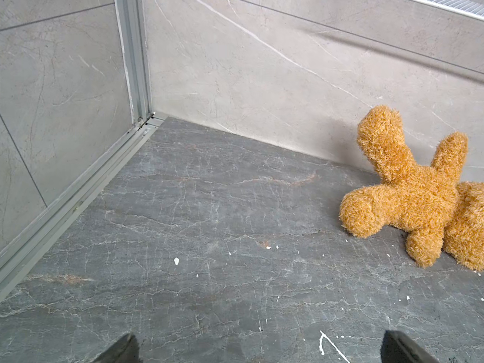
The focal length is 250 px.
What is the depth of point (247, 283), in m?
0.32
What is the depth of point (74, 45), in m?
0.37
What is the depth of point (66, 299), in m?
0.27
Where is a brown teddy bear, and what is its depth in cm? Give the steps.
Position in the image: (462, 216)
Edges: (410, 256), (453, 132)
Size in pixels = √((453 − 410)² + (256 − 132)²) = 131 px
Physical size ≈ 20.9 cm
Depth = focal length × physical size / size in pixels = 250 × 20.9 / 131 = 39.9 cm
